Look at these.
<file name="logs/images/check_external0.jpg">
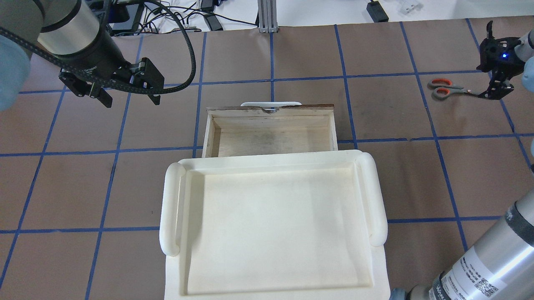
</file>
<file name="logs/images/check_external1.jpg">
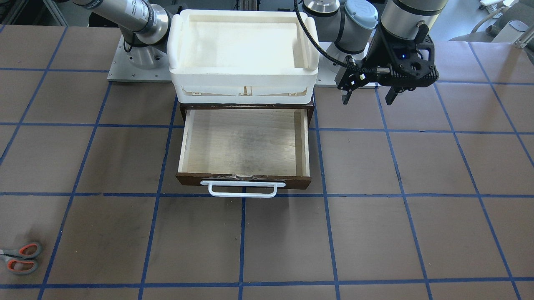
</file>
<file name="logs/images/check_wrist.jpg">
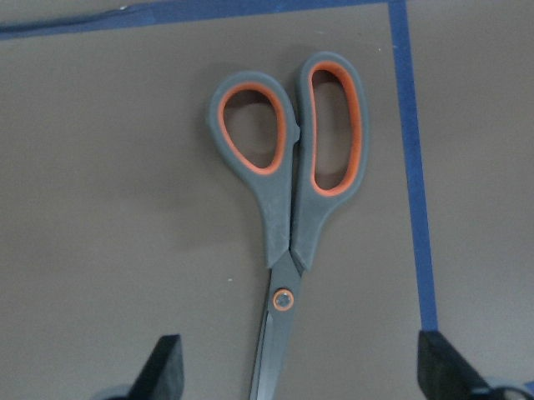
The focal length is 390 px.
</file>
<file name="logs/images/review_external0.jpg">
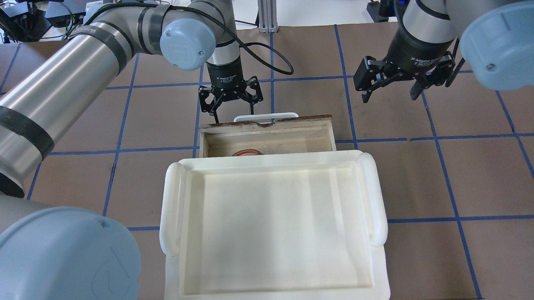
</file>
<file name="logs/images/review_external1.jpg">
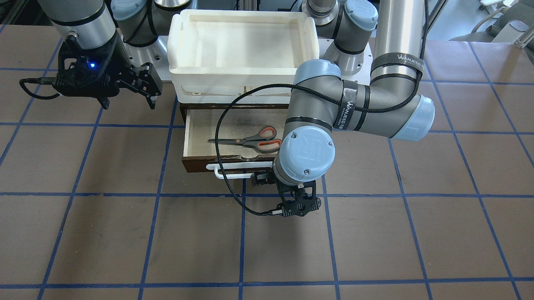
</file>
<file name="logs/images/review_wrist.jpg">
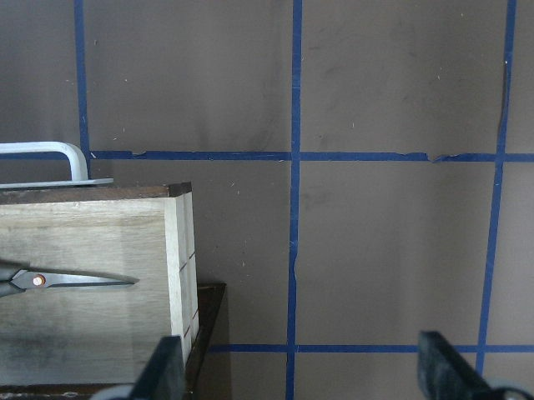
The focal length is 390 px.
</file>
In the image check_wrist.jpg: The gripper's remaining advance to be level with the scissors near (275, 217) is 2.8 cm.
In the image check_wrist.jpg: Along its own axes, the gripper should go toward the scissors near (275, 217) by 0.9 cm left and 4.7 cm up.
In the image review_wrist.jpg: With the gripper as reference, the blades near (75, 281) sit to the left.
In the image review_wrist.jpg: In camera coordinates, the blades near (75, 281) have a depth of 34.3 cm.
